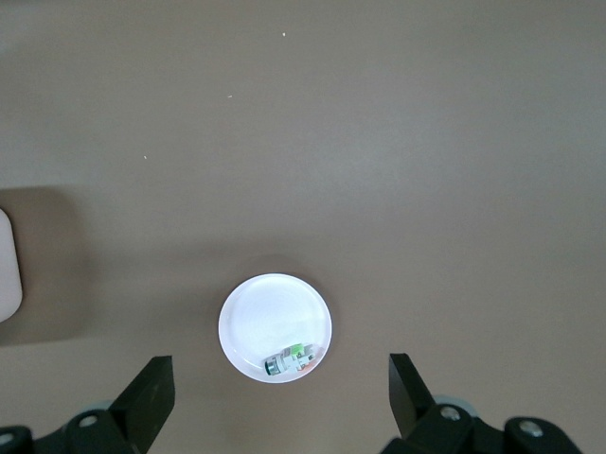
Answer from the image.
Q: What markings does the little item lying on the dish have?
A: It has a bright green patch on a pale, printed-looking wrapper or label.
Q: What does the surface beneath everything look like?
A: It is a plain, smooth, greyish-brown surface with a few tiny white specks.
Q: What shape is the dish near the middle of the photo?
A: Round
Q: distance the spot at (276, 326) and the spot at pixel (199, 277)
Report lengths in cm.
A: I get 15.0 cm.
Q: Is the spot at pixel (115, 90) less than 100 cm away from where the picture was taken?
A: yes
